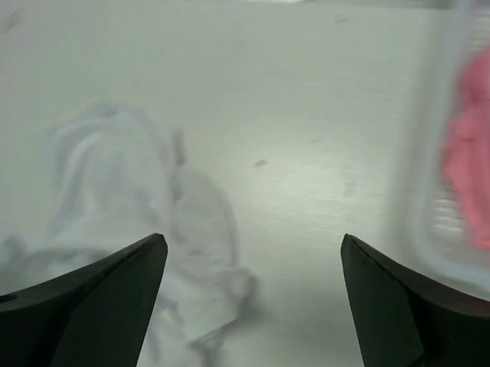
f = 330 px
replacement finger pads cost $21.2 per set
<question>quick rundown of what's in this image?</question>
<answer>A blurry wrist-cam view of a pale surface with a crumpled white cloth or tissue on the left, part of a clear or whitish container with something pinkish-red in it on the right, and two black gripper fingers at the bottom.</answer>
<question>By how much should the gripper move forward to bring its tips level with the point located at [434, 225] in meters? Format: JSON</question>
<answer>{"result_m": 0.129}</answer>
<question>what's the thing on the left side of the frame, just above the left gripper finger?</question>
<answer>crumpled white cloth or tissue</answer>
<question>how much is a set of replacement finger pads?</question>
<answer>A set costs $21.2.</answer>
